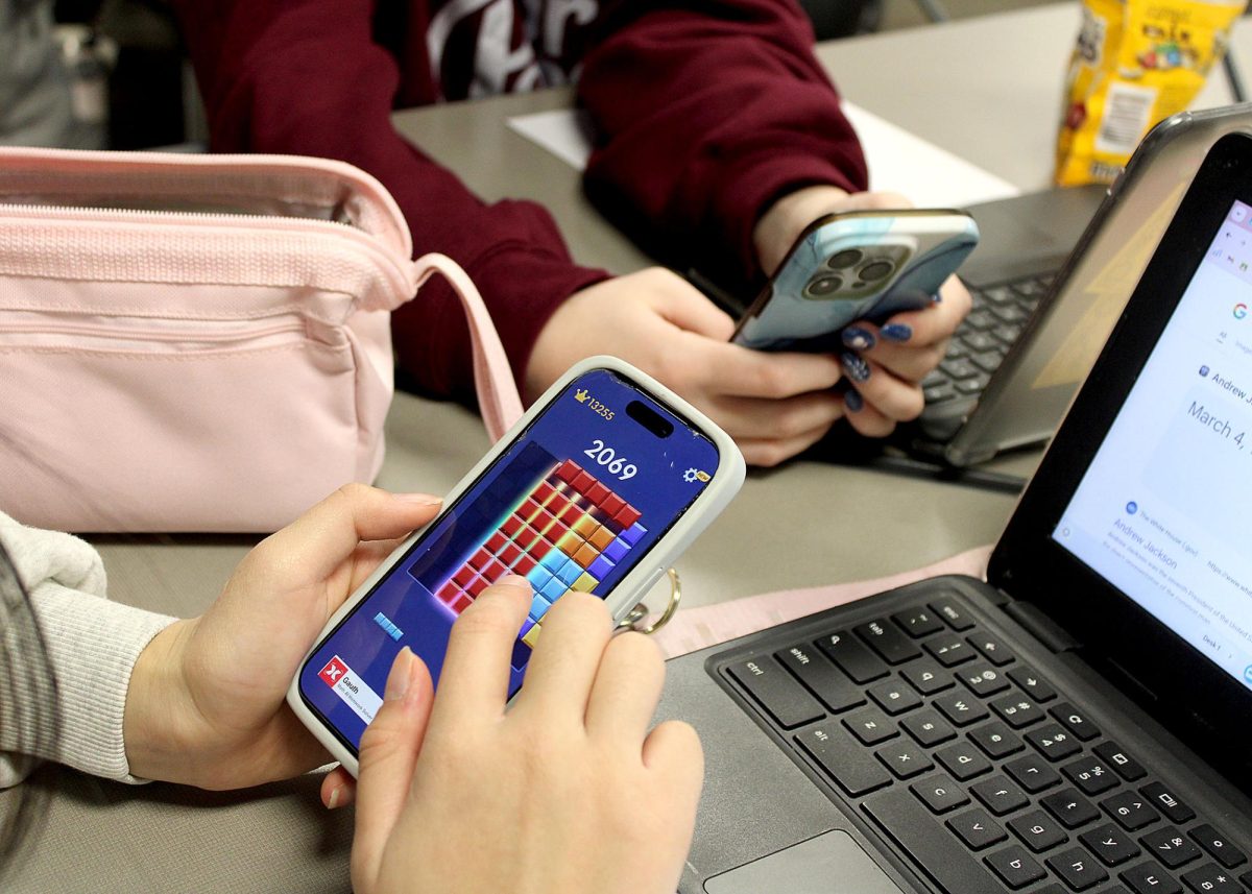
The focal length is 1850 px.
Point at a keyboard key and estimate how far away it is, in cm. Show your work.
Position in the image: (843, 760)
Edges: (803, 731), (882, 787)
Apparent size = √((882 − 803)² + (787 − 731)²) = 97 px
Real size ≈ 2.9 cm
Depth = focal length × real size / apparent size = 1850 × 2.9 / 97 = 55.3 cm
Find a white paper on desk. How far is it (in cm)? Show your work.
Position in the image: (876, 141)
Edges: (508, 125), (1015, 189)
Apparent size = √((1015 − 508)² + (189 − 125)²) = 511 px
Real size ≈ 26.0 cm
Depth = focal length × real size / apparent size = 1850 × 26.0 / 511 = 94.1 cm
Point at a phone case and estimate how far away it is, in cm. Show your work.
Position in the image: (628, 582)
Edges: (287, 695), (719, 429)
Apparent size = √((719 − 287)² + (695 − 429)²) = 507 px
Real size ≈ 15.2 cm
Depth = focal length × real size / apparent size = 1850 × 15.2 / 507 = 55.5 cm
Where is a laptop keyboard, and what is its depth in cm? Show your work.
Position in the image: (984, 338)
Edges: (932, 404), (1037, 275)
Apparent size = √((1037 − 932)² + (404 − 275)²) = 166 px
Real size ≈ 6.9 cm
Depth = focal length × real size / apparent size = 1850 × 6.9 / 166 = 76.9 cm
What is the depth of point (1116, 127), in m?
0.90
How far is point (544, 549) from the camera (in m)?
0.56
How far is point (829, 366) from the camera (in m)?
0.70
